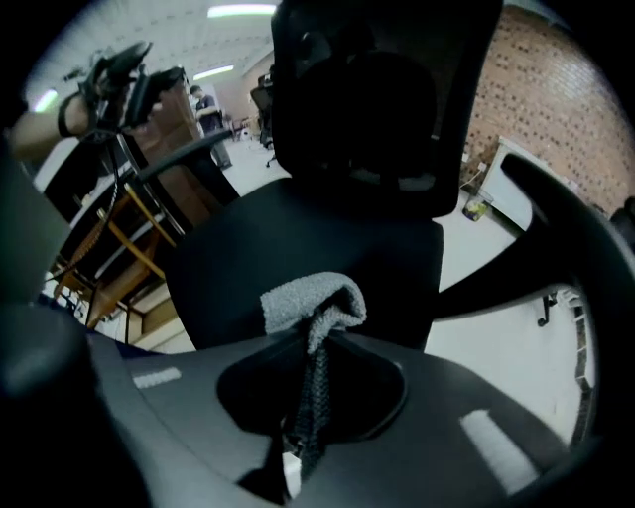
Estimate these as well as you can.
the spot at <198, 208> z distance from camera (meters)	0.675
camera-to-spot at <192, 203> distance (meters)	0.634
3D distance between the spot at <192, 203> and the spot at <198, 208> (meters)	0.046
